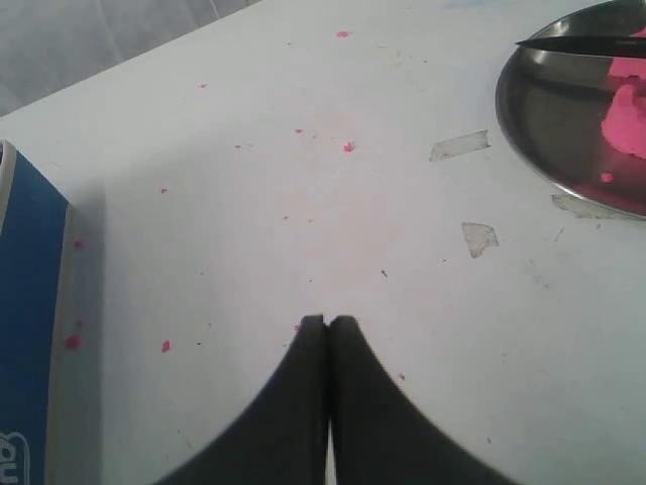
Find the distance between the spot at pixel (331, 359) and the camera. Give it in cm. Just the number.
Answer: 9.4
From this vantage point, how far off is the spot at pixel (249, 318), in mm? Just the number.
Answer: 357
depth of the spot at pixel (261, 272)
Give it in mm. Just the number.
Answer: 381
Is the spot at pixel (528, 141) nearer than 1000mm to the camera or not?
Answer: yes
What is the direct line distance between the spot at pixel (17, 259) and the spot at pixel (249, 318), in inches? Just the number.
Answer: 6.8
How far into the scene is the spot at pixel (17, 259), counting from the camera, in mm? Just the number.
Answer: 362
